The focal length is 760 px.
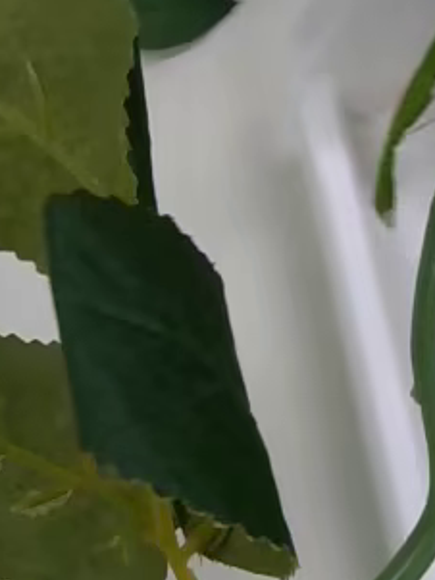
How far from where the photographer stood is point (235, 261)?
0.32 m

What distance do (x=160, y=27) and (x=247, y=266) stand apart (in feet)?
0.34

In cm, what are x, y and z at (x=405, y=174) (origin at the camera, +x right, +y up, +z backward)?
(7.8, 4.8, -31.0)

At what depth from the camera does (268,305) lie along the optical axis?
1.053 feet

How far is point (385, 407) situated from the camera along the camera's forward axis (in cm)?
27.8

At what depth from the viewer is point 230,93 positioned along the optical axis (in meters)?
0.32

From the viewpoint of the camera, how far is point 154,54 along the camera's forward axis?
326 mm

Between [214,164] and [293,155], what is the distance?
0.110 feet

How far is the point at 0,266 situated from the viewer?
33.3 centimetres

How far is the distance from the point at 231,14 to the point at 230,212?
0.273ft

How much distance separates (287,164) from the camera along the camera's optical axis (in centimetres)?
32.1

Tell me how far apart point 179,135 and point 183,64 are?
0.03 metres

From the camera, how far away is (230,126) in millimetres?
323

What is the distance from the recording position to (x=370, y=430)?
31.4cm

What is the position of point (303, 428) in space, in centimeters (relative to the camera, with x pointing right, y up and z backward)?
(3.6, -5.9, -31.9)

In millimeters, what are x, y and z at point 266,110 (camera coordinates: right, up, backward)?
(21, 75, -322)

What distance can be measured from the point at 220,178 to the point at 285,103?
0.04 m
